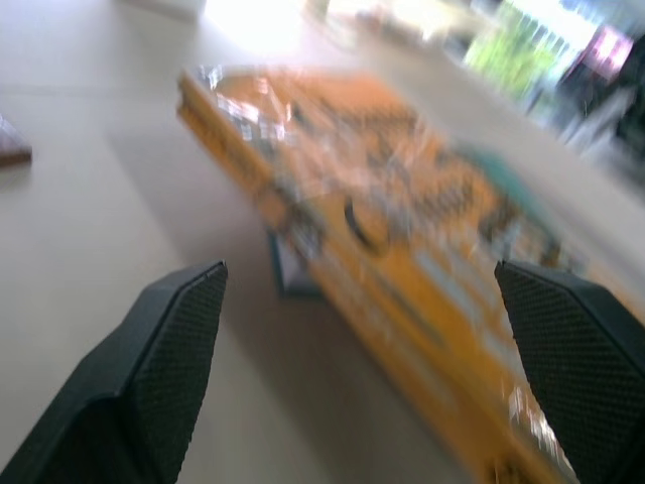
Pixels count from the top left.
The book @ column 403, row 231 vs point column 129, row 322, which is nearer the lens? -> point column 129, row 322
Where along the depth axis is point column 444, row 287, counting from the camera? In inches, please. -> about 6.8 in
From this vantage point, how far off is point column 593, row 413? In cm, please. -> about 6.7 cm
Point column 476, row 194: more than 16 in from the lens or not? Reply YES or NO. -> NO
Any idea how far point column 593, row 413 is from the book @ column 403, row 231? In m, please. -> about 0.126 m
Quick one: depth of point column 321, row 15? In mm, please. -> about 596 mm
